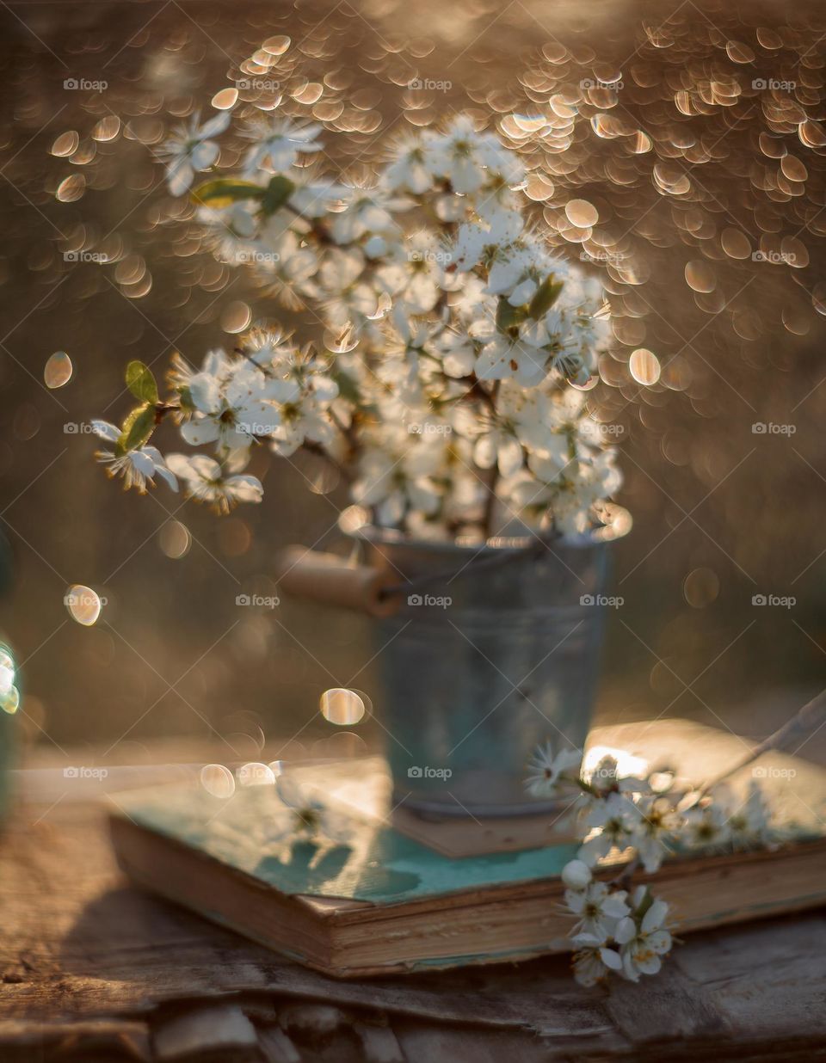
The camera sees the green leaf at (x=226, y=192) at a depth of 21 inches.
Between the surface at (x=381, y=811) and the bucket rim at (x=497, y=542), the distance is 5 inches.
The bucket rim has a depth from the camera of 23 inches.
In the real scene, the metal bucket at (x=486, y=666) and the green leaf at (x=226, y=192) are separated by 8 inches, point to point.
